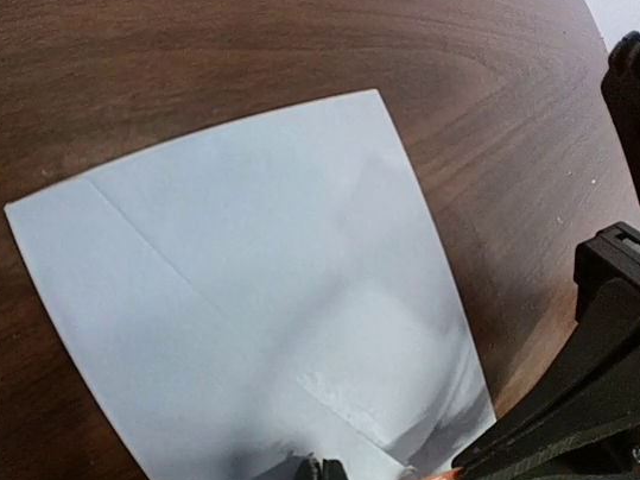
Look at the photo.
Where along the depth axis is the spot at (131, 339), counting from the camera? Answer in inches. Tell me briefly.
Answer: 2.9 inches or so.
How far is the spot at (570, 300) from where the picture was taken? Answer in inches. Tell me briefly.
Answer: The spot at (570, 300) sits about 8.0 inches away.
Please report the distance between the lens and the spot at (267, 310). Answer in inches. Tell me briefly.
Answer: It's roughly 3.7 inches from the lens.
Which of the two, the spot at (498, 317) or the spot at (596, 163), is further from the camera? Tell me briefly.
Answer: Farther: the spot at (596, 163)
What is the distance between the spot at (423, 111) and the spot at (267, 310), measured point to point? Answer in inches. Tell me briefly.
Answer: It's about 3.7 inches.
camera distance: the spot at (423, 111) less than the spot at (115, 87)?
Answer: no
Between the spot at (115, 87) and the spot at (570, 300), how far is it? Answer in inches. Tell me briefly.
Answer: Close to 9.5 inches.
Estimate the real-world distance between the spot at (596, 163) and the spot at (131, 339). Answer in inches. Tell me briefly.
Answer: Estimated: 13.8 inches.
